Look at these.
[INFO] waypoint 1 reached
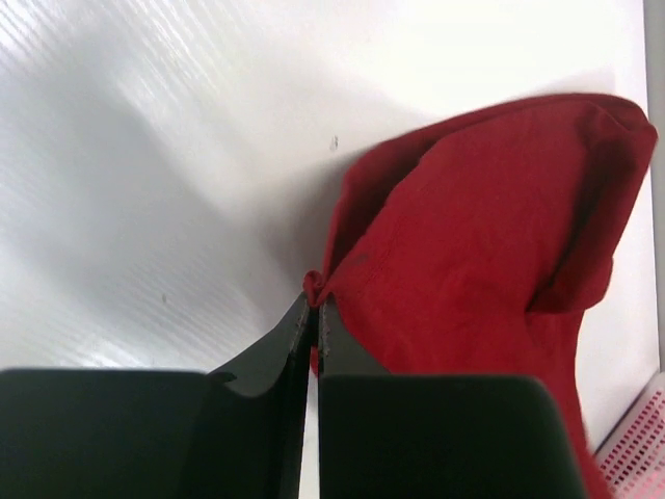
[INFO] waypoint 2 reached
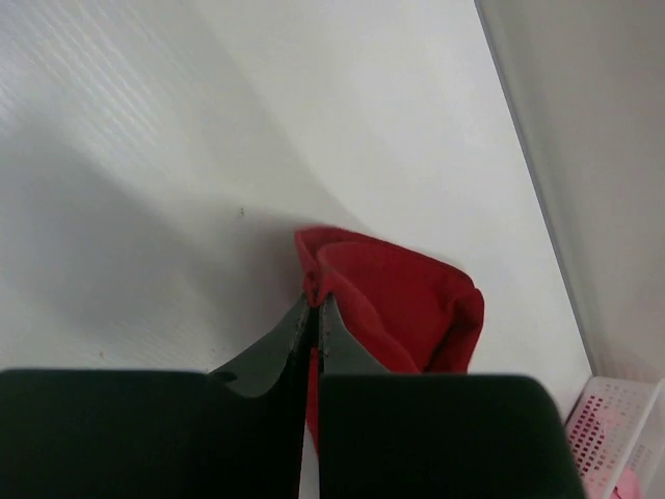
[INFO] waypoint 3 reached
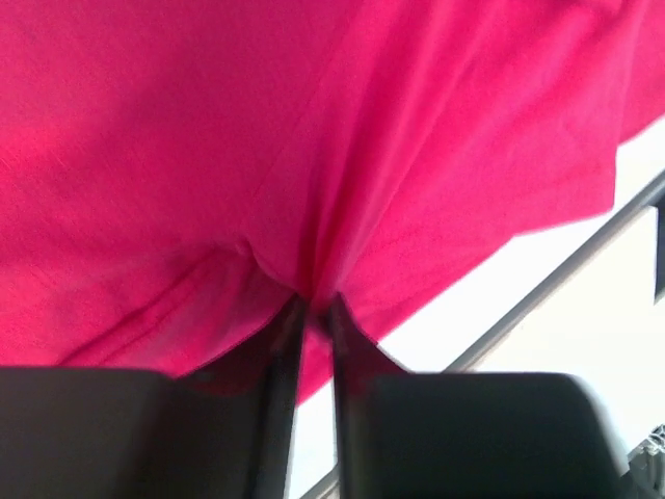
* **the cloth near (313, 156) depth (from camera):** 12.7cm
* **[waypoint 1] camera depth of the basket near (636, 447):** 62.5cm
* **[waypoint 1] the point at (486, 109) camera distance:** 26.3cm
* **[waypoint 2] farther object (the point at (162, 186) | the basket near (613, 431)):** the basket near (613, 431)
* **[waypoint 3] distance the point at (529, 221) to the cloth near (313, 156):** 11.5cm
